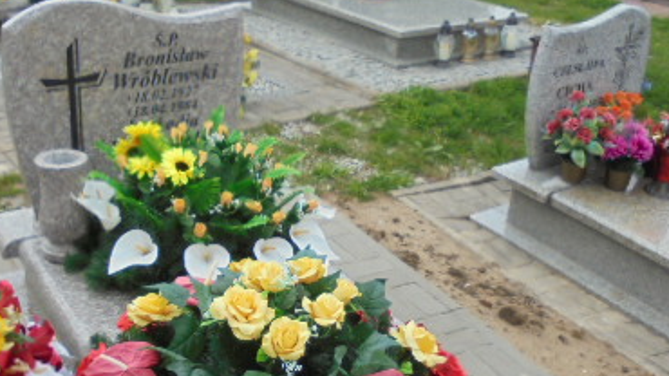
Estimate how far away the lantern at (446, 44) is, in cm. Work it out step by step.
Edges: (445, 20), (445, 63)
Actual size ≈ 29.5 cm
Apparent size = 63 - 20 = 43 px
Focal length ≈ 870 px
Depth = focal length · actual size / apparent size = 870 · 29.5 / 43 = 596.9 cm
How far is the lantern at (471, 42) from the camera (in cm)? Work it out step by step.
Edges: (472, 22), (472, 60)
Actual size ≈ 26.3 cm
Apparent size = 60 - 22 = 38 px
Depth = focal length · actual size / apparent size = 870 · 26.3 / 38 = 602.1 cm
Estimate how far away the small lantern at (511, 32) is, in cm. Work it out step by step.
Edges: (510, 10), (510, 55)
Actual size ≈ 31.7 cm
Apparent size = 55 - 10 = 45 px
Depth = focal length · actual size / apparent size = 870 · 31.7 / 45 = 612.9 cm
